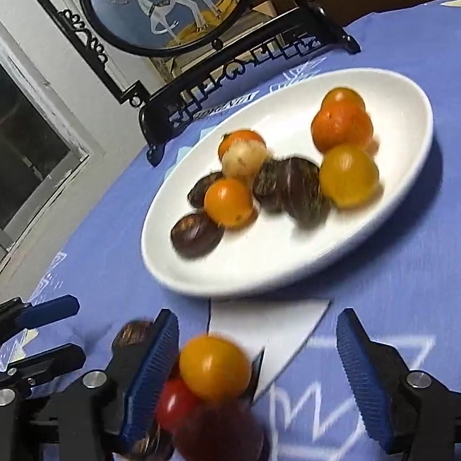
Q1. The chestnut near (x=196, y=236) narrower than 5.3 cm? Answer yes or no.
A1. Yes.

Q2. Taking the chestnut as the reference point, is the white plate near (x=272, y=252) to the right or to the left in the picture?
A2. Right.

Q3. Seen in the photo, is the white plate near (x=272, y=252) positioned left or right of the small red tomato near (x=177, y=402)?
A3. Right.

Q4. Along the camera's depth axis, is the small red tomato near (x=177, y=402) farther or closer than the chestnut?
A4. Closer.

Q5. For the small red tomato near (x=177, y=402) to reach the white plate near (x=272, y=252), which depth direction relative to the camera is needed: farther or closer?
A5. Farther.

